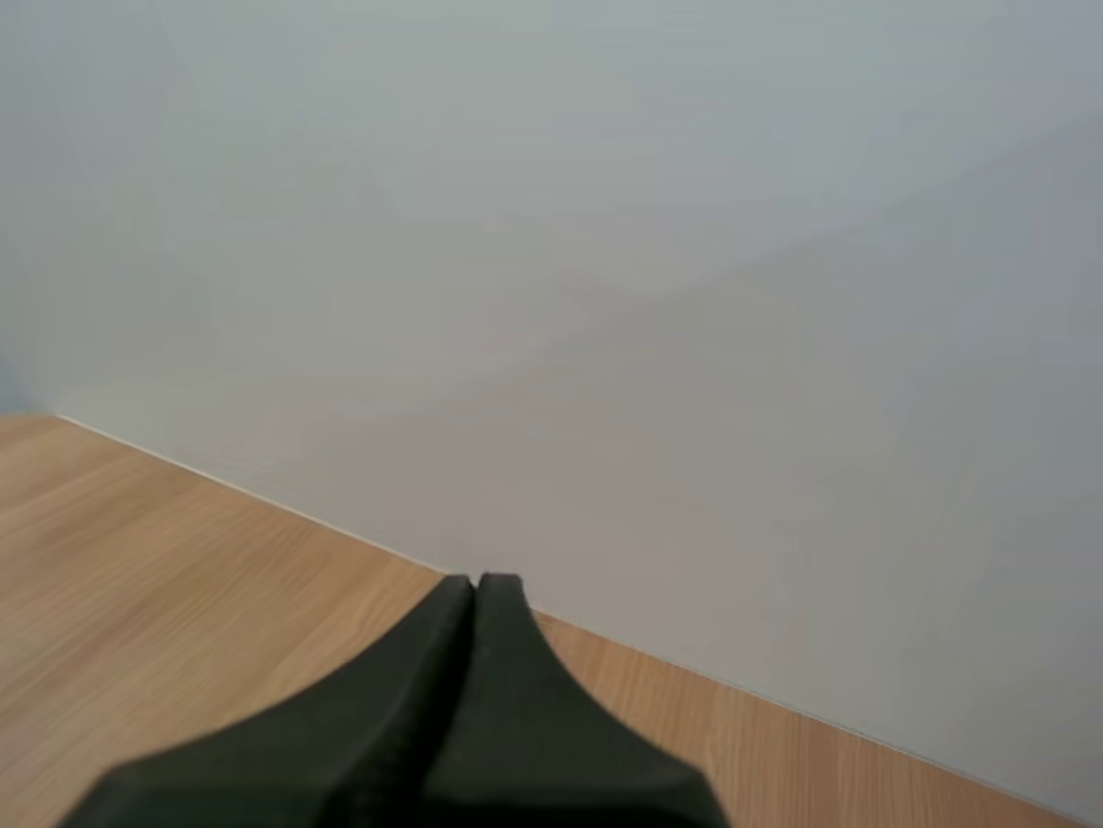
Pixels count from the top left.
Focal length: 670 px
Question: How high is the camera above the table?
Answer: About 0.358 m

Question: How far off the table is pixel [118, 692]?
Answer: About 0.000 m

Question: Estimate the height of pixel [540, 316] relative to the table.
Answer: About 0.225 m

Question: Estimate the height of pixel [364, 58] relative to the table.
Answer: About 0.349 m

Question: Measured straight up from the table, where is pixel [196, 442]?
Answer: About 0.031 m

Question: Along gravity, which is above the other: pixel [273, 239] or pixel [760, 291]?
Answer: Pixel [760, 291]

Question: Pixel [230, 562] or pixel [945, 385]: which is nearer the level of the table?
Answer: Pixel [230, 562]

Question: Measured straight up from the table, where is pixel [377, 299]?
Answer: About 0.206 m

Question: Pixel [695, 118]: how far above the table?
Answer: About 0.349 m

